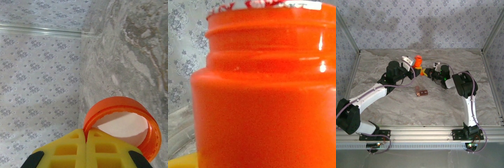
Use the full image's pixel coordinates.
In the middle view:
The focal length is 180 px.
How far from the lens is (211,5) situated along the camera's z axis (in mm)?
488

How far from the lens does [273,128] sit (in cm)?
4.6

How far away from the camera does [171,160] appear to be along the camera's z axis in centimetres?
7.5

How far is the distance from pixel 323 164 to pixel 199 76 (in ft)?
0.150

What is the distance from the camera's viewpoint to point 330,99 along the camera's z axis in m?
0.045

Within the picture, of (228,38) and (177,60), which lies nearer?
(228,38)

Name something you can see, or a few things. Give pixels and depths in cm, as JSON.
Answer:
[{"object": "foil seal", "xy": [273, 3], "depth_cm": 4.6}]

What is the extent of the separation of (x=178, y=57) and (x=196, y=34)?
7.8cm

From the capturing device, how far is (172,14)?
1.424 ft

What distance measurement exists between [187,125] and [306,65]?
470mm

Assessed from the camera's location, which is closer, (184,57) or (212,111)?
(212,111)

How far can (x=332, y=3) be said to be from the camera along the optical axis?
620mm

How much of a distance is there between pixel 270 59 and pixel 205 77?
0.021m

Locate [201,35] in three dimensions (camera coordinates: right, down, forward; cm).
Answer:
(-13.7, -13.3, 50.2)

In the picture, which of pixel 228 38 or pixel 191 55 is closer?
pixel 228 38

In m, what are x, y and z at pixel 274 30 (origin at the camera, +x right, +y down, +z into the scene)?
(0.006, -0.014, 0.047)

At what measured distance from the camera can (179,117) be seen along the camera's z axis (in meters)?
0.489

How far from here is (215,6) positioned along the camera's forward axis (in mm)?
498
